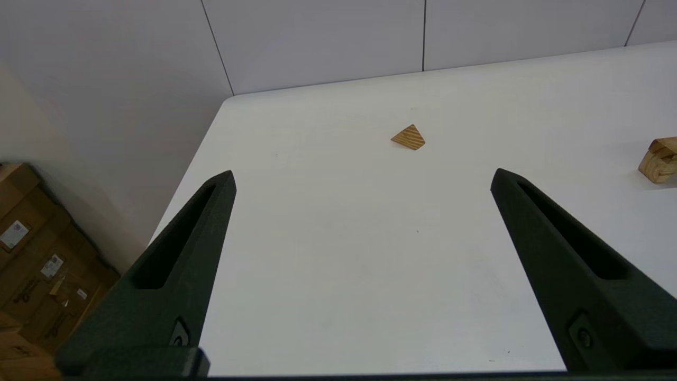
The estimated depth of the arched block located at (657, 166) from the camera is 37.9 cm.
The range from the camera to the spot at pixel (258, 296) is 33.7 cm.
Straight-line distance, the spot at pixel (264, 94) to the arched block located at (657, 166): 64.1 cm.
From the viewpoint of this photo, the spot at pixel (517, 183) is 11.2 cm away.
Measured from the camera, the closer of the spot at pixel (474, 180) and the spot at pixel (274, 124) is the spot at pixel (474, 180).
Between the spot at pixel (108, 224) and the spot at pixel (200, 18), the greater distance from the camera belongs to the spot at pixel (108, 224).
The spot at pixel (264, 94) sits 71.2 cm from the camera.
